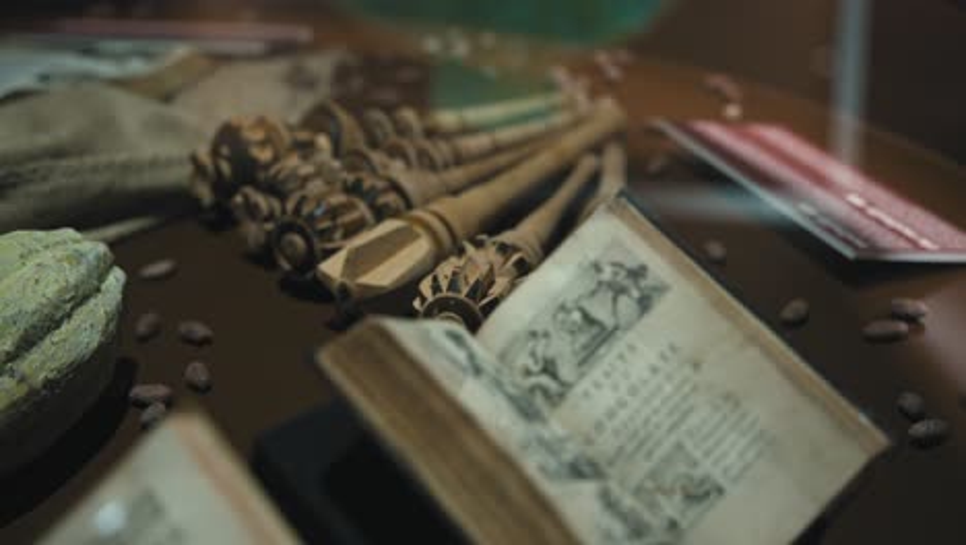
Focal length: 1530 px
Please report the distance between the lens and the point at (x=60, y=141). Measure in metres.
around 1.191 metres
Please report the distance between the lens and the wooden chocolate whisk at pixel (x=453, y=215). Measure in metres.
around 1.070 metres
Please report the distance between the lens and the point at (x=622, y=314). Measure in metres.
around 0.874 metres
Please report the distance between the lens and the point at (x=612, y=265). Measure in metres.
around 0.886 metres
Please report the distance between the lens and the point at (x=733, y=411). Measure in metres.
around 0.844 metres
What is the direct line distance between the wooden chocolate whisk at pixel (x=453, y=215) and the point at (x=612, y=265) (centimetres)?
around 21.0 centimetres
